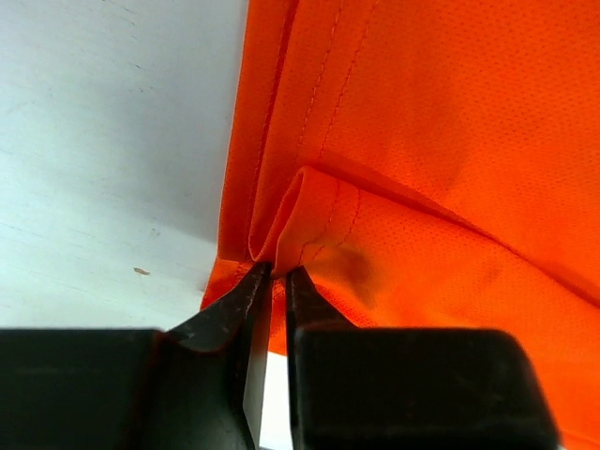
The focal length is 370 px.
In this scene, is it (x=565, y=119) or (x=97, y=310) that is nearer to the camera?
(x=565, y=119)

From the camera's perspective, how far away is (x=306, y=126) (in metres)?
0.107

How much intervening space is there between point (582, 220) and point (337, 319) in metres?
0.090

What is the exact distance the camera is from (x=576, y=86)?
0.296 ft

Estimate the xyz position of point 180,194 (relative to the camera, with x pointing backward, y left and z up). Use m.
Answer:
(-0.133, 0.041, 0.012)

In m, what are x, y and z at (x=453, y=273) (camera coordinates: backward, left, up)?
(-0.132, -0.058, -0.016)

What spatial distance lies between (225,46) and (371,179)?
57 millimetres

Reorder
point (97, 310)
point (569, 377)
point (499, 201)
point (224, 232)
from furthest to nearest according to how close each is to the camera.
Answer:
point (97, 310) > point (569, 377) > point (224, 232) > point (499, 201)

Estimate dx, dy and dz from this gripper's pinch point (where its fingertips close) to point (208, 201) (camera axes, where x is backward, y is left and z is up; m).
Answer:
(0.016, 0.025, 0.027)

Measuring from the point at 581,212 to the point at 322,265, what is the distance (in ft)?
0.280

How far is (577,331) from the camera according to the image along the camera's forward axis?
0.467 feet

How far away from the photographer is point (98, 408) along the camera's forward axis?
31 mm

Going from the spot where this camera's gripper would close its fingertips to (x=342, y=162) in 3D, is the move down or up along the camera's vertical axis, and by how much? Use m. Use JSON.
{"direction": "up", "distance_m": 0.037}

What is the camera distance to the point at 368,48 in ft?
0.296

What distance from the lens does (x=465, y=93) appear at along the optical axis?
0.307 ft

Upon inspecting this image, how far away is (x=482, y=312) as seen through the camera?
0.145 metres

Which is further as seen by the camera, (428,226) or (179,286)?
(179,286)

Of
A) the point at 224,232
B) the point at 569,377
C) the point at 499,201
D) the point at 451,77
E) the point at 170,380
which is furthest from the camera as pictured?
the point at 569,377

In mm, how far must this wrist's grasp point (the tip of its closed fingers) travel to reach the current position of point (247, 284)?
36

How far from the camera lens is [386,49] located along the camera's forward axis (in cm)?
9.0

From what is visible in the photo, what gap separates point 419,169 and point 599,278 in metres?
0.083

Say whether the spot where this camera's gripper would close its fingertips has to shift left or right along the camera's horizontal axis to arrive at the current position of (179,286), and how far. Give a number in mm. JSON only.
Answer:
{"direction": "left", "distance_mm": 48}

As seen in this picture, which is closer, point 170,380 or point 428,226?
point 170,380

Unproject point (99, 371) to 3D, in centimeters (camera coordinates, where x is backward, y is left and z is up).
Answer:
(-3.2, 1.7, -1.3)

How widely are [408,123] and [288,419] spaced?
242 mm

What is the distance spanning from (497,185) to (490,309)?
0.188 feet

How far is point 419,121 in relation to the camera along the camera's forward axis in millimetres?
101
